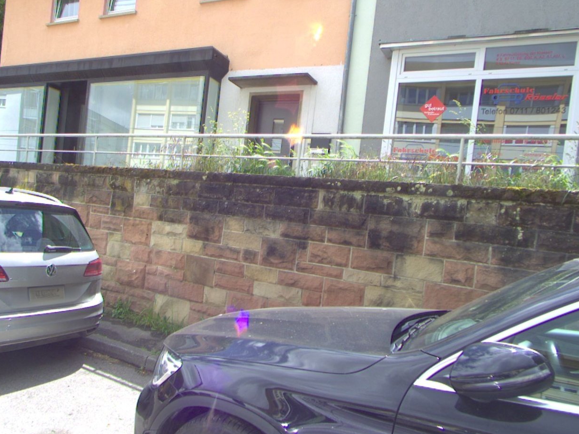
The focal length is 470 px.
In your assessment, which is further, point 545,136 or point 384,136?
point 384,136

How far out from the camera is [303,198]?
15.5ft

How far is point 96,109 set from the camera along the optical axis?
1093 centimetres

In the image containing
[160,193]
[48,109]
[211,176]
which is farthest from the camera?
[48,109]

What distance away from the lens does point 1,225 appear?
12.0ft

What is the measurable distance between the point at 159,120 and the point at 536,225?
8.76 metres

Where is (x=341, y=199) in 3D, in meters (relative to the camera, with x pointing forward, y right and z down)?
(4.53, 0.49, -0.15)

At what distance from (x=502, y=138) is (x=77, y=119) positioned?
11144 millimetres

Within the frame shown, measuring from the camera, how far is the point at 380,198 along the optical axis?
4.38 metres

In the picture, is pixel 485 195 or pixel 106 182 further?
pixel 106 182

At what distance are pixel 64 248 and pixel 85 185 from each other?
7.51ft

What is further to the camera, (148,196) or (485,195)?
(148,196)

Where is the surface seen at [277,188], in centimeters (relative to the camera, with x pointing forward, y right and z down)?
(488, -14, -29)

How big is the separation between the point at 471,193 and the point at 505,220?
0.33 meters

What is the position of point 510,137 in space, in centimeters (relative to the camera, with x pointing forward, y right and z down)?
(412, 183, -63)

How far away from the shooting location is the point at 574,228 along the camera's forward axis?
3.74m

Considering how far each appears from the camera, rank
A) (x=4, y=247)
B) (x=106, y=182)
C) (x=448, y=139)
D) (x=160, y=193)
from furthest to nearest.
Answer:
1. (x=106, y=182)
2. (x=160, y=193)
3. (x=448, y=139)
4. (x=4, y=247)

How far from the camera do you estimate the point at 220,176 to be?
513cm

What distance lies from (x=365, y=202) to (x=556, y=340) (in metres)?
2.09

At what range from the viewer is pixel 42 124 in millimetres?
11468

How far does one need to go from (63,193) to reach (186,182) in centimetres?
225

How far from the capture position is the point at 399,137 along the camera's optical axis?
14.8 ft

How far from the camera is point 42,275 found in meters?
3.78
